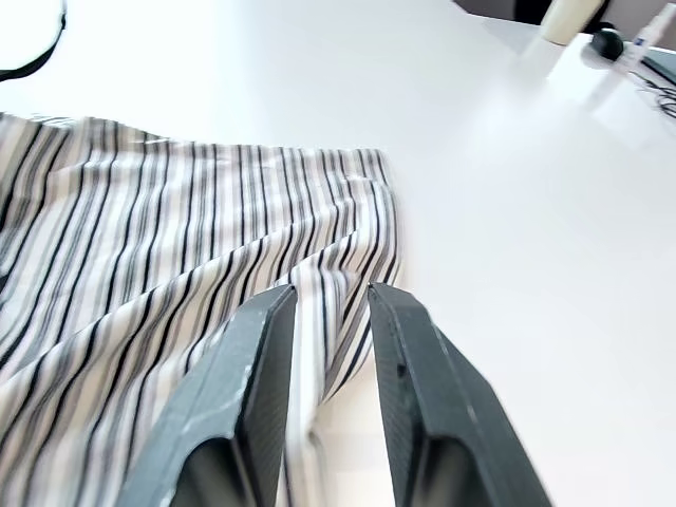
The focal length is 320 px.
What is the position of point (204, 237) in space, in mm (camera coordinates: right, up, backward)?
(-89, 23, -217)

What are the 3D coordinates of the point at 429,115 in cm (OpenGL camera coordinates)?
(11.2, 18.8, -38.8)

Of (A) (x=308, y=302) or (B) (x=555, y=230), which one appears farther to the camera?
(B) (x=555, y=230)

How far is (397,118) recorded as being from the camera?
37.1cm

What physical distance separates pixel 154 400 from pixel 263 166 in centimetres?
19.3

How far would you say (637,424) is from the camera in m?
0.20

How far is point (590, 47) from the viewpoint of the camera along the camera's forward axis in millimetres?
696

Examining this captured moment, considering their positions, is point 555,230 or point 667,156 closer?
point 555,230

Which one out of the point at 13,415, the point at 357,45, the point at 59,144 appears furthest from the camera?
the point at 357,45

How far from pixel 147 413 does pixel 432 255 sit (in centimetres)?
21.1

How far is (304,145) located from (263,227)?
12.0 centimetres

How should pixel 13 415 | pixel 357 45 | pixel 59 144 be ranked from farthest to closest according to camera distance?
pixel 357 45 → pixel 59 144 → pixel 13 415

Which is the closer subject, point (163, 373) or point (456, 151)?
point (163, 373)

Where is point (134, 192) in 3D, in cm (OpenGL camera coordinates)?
(-14.6, 5.7, -23.2)

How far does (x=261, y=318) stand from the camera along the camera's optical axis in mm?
75

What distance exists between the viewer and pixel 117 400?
15.5 cm

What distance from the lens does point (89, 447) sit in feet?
0.47

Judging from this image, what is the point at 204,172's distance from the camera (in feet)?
0.84

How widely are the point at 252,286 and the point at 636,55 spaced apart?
85.7 centimetres

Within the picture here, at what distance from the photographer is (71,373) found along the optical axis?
0.15 metres

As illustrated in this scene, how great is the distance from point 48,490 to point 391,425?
16.0 cm

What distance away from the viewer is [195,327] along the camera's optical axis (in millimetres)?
182

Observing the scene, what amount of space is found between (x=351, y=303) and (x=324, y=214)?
76mm
